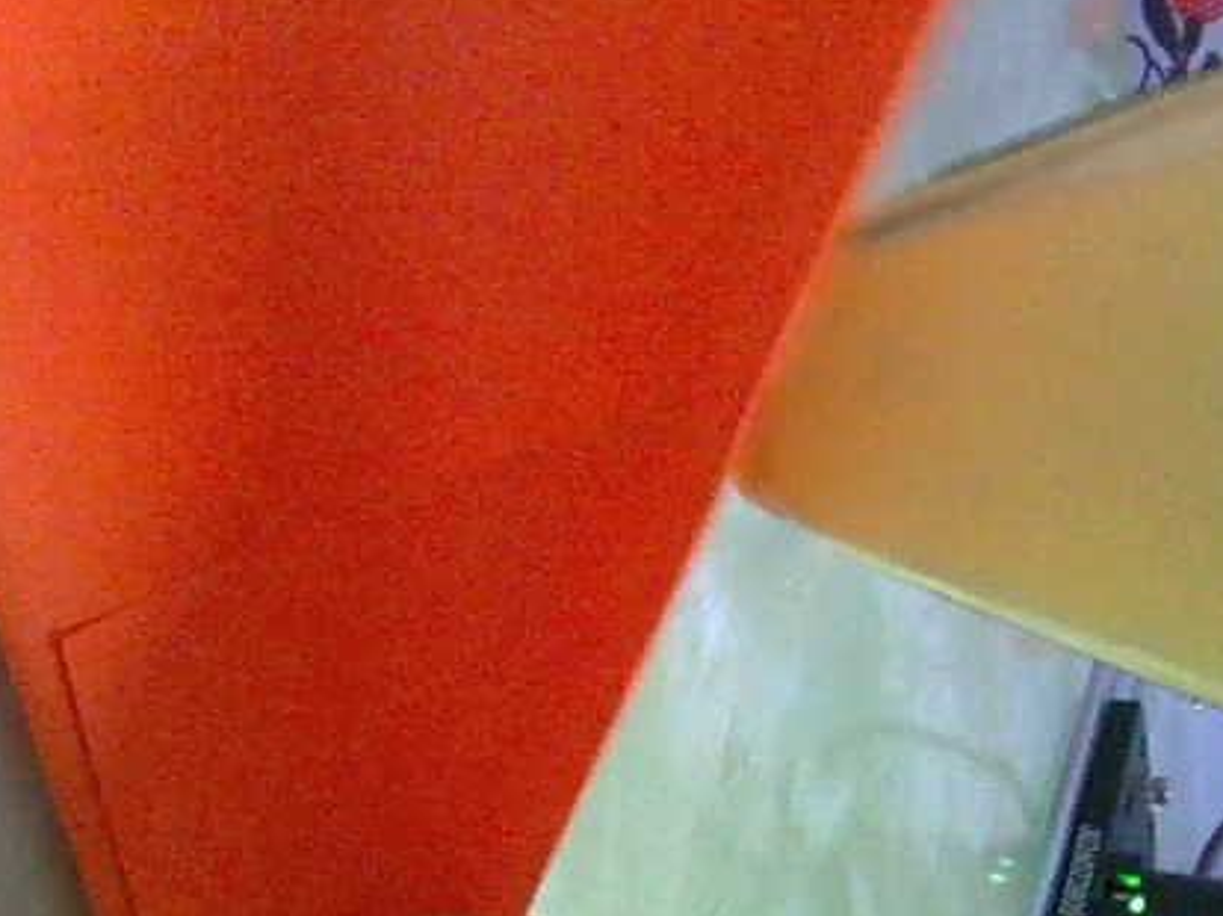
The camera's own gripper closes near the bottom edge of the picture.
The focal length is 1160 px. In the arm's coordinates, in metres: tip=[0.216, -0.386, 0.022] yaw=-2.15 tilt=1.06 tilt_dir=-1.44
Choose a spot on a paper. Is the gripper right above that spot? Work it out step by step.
Paper: at (370, 279)
Going straight down, the gripper lands at: (381, 890)
Offset right in the picture ≈ -0.023 m
Offset up in the picture ≈ 0.045 m
Picture right, in the arm's axes = (cos(yaw), sin(yaw)) = (cos(-2.15), sin(-2.15)) = (-0.547, -0.837)
Picture up, in the arm's axes = (-sin(yaw), cos(yaw)) = (0.837, -0.547)
Move = offset right × picture right + offset up × picture up = -0.023 × (-0.547, -0.837) + 0.045 × (0.837, -0.547) = (0.050, -0.005) m
Goal = tip + move = (0.216, -0.386) + (0.050, -0.005) = (0.266, -0.391) m
Length of the move = √(0.050² + (-0.005)²) = 0.050 m
Lined up (within 0.02 m)? 0.050 ≥ 0.02, so no
